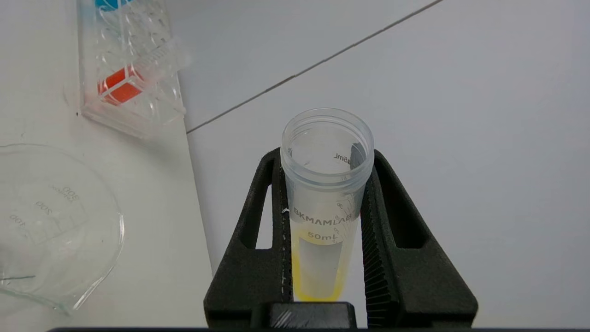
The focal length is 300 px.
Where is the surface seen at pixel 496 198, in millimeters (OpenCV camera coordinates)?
(213, 31, 318)

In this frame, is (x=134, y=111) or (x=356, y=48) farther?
(x=356, y=48)

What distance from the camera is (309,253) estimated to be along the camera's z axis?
175mm

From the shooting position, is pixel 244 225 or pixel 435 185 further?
pixel 435 185

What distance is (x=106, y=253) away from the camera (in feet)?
0.552

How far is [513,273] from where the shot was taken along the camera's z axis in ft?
0.978

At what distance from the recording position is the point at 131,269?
0.295m

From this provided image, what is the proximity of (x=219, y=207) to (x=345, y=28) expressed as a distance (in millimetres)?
320

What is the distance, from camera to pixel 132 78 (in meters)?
0.300

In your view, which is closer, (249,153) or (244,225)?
(244,225)

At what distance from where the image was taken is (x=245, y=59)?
489 millimetres

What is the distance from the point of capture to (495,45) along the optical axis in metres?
0.354

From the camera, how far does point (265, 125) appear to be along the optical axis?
44.7 centimetres

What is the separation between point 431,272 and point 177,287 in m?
0.317

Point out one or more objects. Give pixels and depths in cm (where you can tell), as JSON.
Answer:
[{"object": "tube", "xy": [324, 198], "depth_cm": 14.2}, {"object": "beaker", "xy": [55, 221]}]

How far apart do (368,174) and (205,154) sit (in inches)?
14.88

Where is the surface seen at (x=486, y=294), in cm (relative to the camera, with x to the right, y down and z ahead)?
(19.2, 12.7, 30.2)

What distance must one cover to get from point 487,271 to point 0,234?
41.7cm
